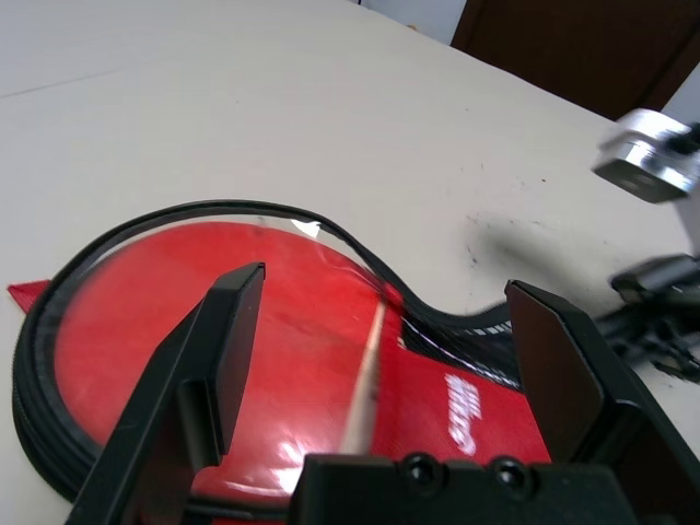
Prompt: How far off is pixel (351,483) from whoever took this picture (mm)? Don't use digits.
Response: Fifty-nine millimetres.

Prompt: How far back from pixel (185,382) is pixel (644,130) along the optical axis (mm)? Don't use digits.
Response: One hundred forty-five millimetres.

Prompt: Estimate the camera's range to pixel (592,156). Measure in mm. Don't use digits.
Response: Four hundred ninety-seven millimetres.

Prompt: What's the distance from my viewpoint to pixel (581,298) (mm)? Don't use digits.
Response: Three hundred thirty-one millimetres.

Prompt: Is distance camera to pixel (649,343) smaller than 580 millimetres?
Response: Yes.

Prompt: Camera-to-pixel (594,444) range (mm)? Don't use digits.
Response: Eighty-four millimetres.

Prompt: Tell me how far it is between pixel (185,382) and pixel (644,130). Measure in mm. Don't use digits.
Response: Two hundred fifty millimetres.

